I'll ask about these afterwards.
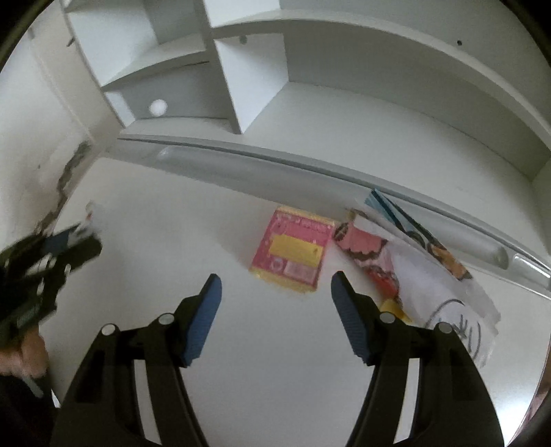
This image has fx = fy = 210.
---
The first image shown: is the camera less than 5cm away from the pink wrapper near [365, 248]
No.
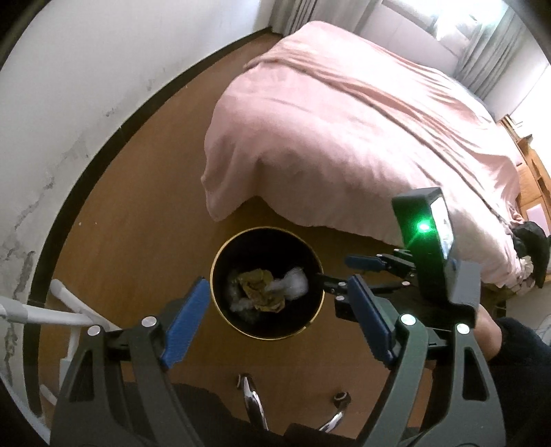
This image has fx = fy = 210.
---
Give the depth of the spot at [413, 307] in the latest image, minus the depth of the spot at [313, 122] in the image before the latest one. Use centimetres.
-7.4cm.
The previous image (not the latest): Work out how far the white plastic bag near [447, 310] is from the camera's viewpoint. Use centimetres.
9.0cm.
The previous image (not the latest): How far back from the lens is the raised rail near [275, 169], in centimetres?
18.6cm.
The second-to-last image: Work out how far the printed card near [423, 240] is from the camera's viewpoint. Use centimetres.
11.0cm.
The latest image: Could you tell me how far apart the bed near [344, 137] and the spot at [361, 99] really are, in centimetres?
31.3cm.
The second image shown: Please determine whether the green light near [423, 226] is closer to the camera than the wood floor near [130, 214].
Yes.
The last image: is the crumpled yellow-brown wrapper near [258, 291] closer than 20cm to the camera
No.
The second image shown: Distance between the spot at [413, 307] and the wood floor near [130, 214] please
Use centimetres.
83.2cm.
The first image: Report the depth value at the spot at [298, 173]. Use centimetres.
18.1cm.
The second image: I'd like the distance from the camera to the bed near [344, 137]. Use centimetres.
39.0cm.
